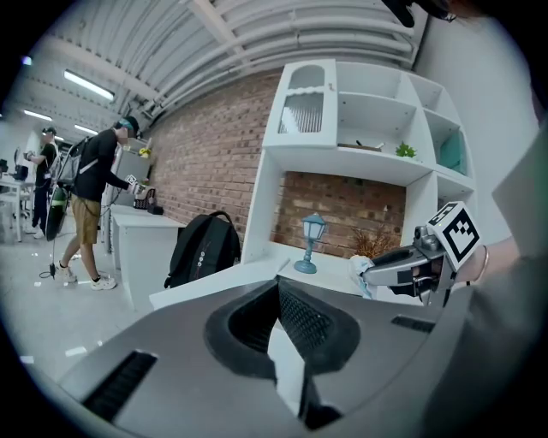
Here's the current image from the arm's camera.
- For this image, is point (165, 216) less than 0.5m away from the camera?
(a) Yes
(b) No
- b
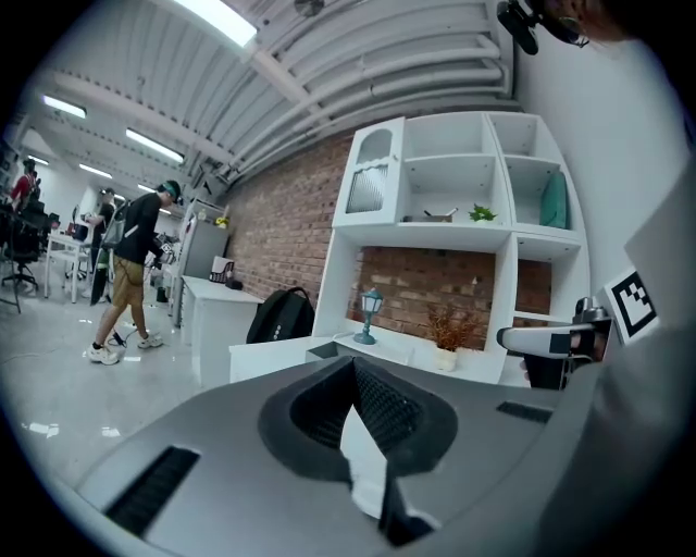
- For this image, is point (372, 200) less than 0.5m away from the camera?
(a) Yes
(b) No
- b
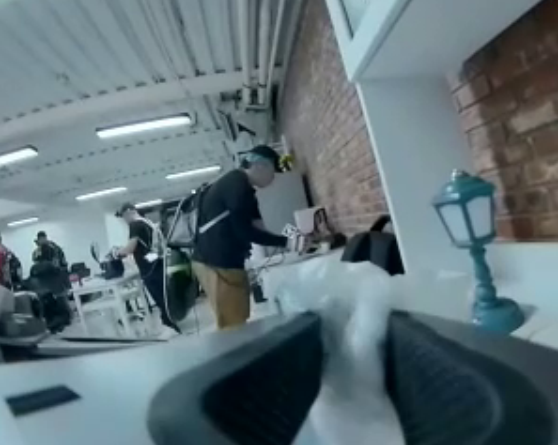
- For this image, is point (303, 338) less than 0.2m away from the camera?
(a) No
(b) Yes
- b
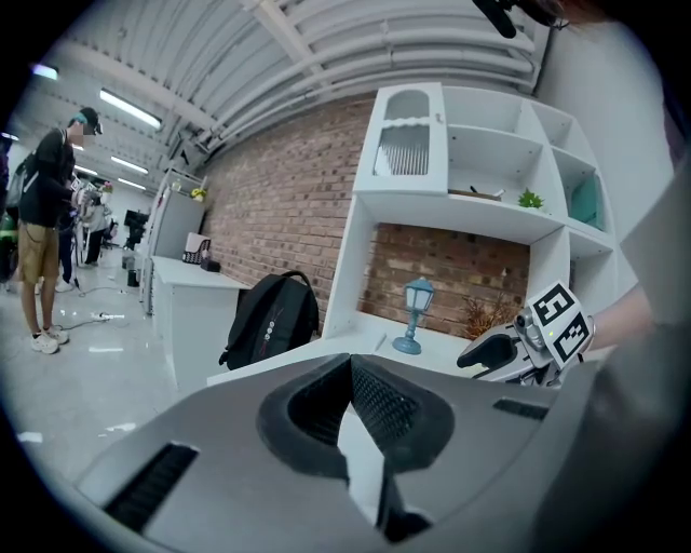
- For this image, is point (214, 345) less than 0.56m away from the camera?
(a) No
(b) Yes
- a
